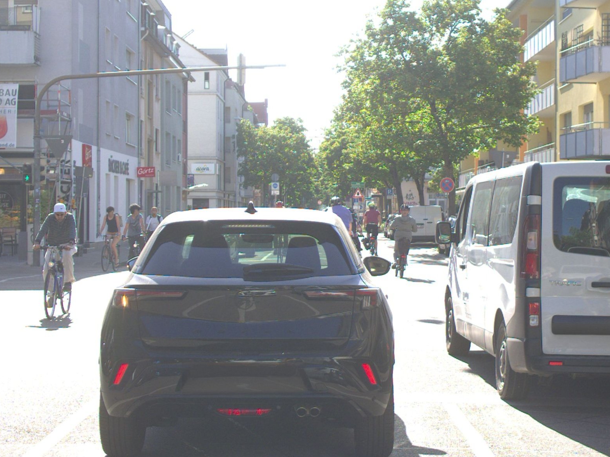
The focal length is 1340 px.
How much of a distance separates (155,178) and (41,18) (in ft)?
50.5

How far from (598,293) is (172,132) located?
6197 centimetres

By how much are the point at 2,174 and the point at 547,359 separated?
34791 millimetres

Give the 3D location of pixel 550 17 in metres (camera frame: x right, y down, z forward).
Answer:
(12.11, -10.38, 65.87)

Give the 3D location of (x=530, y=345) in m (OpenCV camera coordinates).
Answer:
(1.74, 0.89, 10.26)

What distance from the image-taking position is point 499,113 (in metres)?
52.6

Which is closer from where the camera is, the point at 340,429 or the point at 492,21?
the point at 340,429

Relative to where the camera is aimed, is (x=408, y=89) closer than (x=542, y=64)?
Yes

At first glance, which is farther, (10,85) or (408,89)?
(408,89)

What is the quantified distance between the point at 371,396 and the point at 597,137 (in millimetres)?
39873

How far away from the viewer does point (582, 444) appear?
890 centimetres

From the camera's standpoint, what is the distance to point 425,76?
2000 inches

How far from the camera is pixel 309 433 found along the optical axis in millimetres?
8940

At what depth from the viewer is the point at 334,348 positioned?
7521 mm

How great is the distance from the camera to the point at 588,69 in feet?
154

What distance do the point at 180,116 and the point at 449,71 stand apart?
25.4m

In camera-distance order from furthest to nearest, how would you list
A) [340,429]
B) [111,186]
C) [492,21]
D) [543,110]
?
1. [543,110]
2. [492,21]
3. [111,186]
4. [340,429]

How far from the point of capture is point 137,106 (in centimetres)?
5732

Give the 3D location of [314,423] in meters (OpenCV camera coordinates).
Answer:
(0.06, 1.10, 7.57)

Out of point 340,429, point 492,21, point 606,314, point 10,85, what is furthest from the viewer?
point 492,21

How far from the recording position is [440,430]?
9320 mm

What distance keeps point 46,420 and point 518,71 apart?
48.3 m

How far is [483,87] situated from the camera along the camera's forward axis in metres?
50.8
